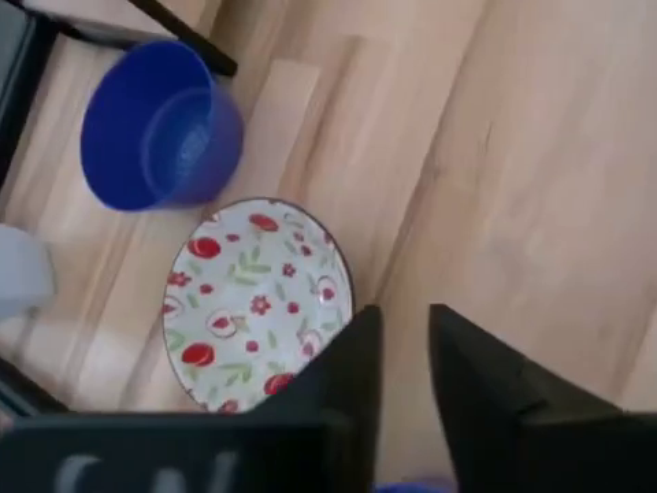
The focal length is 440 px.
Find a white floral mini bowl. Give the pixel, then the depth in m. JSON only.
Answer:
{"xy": [255, 304], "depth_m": 0.299}

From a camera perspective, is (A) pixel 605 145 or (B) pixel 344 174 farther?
(B) pixel 344 174

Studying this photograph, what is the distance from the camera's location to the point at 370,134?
284 millimetres

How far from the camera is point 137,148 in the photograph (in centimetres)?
35.0

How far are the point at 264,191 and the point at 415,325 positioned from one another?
0.138 metres

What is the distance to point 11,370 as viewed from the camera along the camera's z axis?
39.1 cm

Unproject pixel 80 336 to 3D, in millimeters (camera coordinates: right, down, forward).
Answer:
(-196, 71, 367)

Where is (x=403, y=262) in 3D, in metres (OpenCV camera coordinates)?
(0.045, 0.009, 0.263)

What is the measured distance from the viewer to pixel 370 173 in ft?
0.919

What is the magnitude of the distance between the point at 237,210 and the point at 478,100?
0.506 ft

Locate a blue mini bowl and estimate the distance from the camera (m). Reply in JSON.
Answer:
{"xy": [160, 126], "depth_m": 0.353}

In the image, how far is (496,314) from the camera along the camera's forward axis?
0.779 feet

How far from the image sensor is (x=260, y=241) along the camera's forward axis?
0.272m

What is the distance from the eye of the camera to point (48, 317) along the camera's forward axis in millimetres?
385

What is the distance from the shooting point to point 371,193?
27.8cm

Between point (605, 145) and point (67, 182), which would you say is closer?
point (605, 145)

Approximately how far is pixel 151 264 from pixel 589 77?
0.318m

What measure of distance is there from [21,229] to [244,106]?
0.792 feet

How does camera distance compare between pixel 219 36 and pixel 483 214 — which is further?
pixel 219 36
